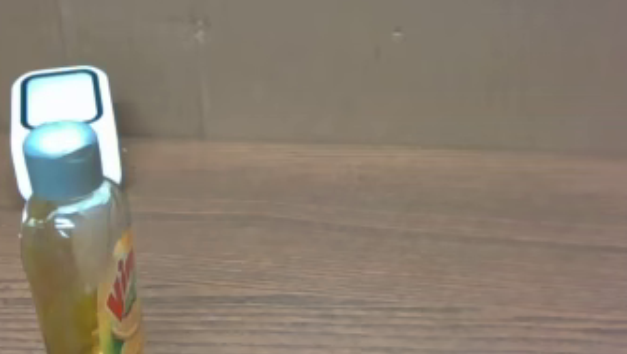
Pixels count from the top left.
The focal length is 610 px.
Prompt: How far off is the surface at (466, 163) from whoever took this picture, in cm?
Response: 60 centimeters

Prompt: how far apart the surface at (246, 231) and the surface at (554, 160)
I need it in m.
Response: 0.31 meters

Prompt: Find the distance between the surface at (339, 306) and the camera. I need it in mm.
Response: 403 millimeters

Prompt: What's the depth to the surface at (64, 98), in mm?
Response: 530 millimeters

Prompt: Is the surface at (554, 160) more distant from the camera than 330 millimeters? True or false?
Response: true

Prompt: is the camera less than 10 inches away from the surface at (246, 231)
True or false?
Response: false

